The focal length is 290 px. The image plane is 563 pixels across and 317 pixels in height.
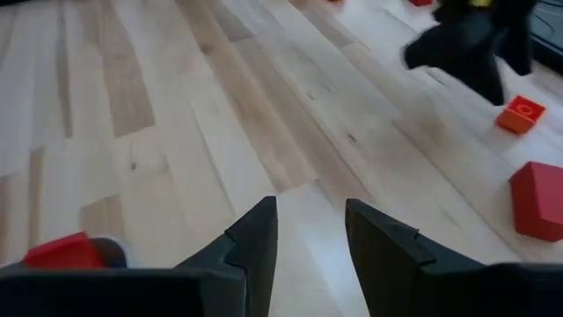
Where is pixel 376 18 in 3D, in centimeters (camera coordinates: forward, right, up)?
(45.9, 14.3, 22.7)

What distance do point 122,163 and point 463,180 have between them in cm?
34.8

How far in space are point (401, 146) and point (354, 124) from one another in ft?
0.18

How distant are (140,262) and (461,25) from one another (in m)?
0.31

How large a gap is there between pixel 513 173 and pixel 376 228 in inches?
11.34

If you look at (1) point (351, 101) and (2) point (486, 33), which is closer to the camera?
(2) point (486, 33)

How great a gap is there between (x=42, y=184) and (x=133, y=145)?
9.2 centimetres

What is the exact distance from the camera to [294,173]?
0.946ft

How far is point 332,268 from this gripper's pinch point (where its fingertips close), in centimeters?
14.6

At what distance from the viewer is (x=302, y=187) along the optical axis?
279mm

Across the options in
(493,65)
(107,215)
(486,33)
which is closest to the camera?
(486,33)

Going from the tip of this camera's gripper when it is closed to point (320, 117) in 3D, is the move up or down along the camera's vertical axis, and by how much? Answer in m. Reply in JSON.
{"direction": "up", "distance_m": 0.066}

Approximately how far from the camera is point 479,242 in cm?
24.3

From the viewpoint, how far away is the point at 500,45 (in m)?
0.29

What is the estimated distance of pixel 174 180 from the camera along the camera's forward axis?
0.29 m

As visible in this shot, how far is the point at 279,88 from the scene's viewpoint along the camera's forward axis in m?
0.36

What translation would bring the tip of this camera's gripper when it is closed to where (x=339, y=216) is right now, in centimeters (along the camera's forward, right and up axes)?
(15.1, 3.7, -3.3)

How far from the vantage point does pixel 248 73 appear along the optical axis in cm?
38.2

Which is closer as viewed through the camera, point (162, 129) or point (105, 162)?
point (105, 162)

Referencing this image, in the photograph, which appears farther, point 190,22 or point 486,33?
point 190,22

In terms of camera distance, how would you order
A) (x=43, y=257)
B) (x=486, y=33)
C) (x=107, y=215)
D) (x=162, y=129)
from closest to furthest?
(x=43, y=257), (x=486, y=33), (x=107, y=215), (x=162, y=129)

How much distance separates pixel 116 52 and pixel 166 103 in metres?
0.15

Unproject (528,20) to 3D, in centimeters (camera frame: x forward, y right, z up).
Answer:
(26.7, 22.6, 13.0)

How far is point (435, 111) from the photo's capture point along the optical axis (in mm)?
335

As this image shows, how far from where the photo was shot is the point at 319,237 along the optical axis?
249 millimetres

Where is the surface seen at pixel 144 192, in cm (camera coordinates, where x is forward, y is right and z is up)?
(27.9, -14.0, -3.3)

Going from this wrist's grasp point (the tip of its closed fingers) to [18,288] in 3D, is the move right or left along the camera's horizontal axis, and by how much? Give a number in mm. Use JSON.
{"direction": "left", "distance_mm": 44}
